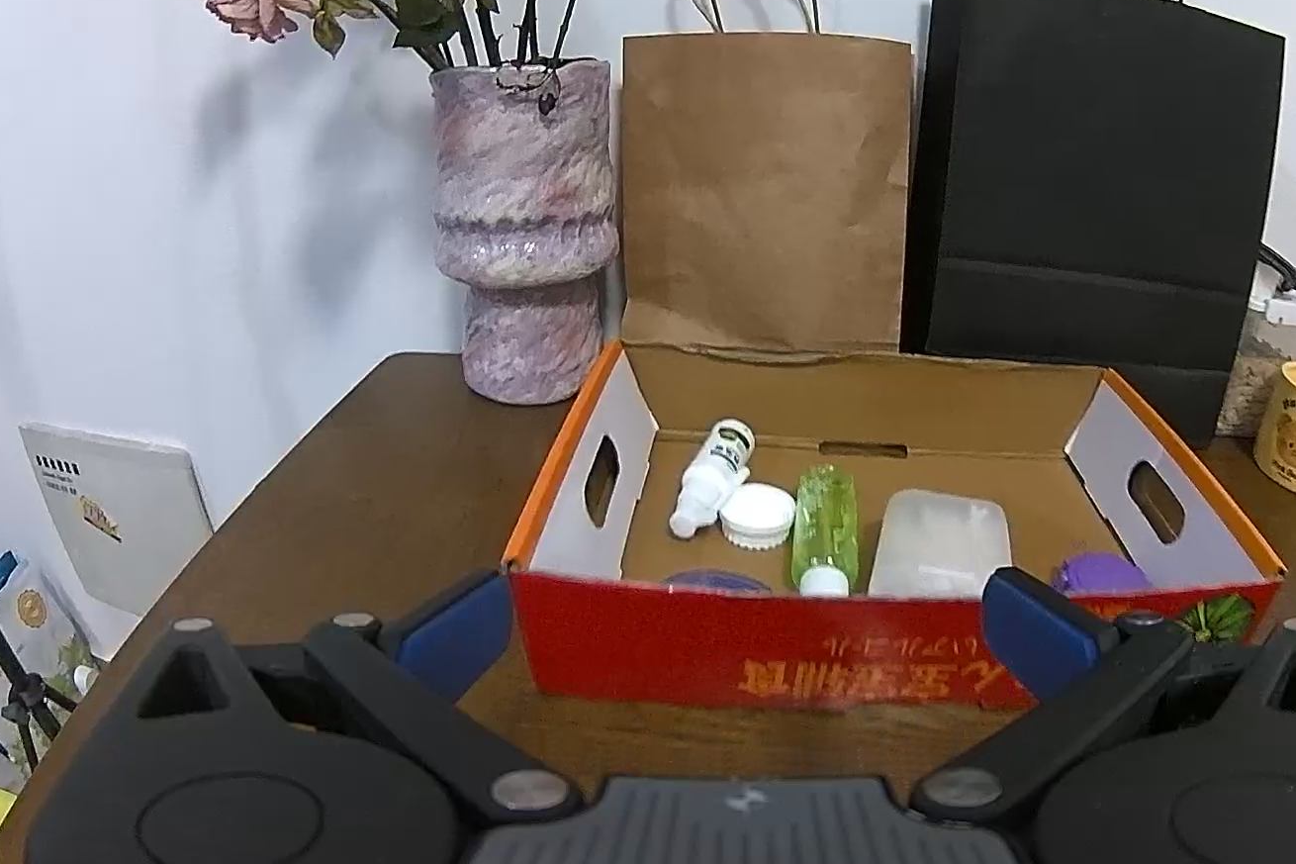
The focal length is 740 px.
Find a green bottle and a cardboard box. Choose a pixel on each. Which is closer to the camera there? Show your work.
Green bottle: at (825, 525), depth ≈ 36.1 cm
Cardboard box: at (853, 668), depth ≈ 27.0 cm
Comparison: 27.0 < 36.1
Closer to the camera: cardboard box
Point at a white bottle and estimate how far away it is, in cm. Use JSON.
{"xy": [716, 472], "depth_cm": 40.3}
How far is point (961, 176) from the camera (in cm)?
44.4
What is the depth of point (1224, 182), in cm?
42.7
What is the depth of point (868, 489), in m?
0.444
